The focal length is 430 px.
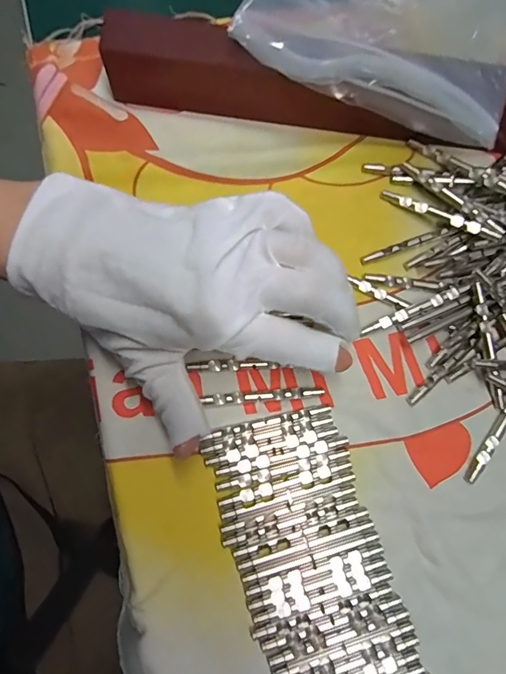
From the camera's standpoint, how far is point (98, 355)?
0.227 meters

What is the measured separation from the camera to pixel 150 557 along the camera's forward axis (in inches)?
8.11

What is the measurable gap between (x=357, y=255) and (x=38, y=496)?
345mm

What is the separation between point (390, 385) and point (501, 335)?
6.9 cm

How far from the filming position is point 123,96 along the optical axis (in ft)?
0.845

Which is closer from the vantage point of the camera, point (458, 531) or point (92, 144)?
point (458, 531)

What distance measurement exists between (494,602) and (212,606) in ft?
0.449

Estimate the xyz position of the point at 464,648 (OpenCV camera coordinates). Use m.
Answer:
(0.100, 0.148, 0.205)

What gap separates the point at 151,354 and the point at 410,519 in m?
0.150

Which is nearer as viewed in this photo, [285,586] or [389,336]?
[285,586]

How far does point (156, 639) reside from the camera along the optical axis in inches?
7.73

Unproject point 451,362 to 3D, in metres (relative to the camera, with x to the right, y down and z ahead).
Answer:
(0.108, 0.014, 0.234)

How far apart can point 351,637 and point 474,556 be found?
71mm

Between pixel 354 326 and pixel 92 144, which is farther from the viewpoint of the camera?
pixel 92 144

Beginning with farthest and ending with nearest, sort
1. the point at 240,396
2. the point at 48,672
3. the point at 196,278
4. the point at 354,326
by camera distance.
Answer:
the point at 48,672 → the point at 240,396 → the point at 354,326 → the point at 196,278

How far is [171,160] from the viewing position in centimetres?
24.5

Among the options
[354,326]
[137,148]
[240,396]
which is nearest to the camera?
[354,326]

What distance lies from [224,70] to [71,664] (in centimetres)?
44.0

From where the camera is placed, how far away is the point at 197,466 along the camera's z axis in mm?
216

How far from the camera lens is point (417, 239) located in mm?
247

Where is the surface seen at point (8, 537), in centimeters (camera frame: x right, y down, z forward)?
(-19.3, 15.8, 34.1)

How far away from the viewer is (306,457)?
0.713 ft

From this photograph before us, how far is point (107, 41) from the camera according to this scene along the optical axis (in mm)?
223
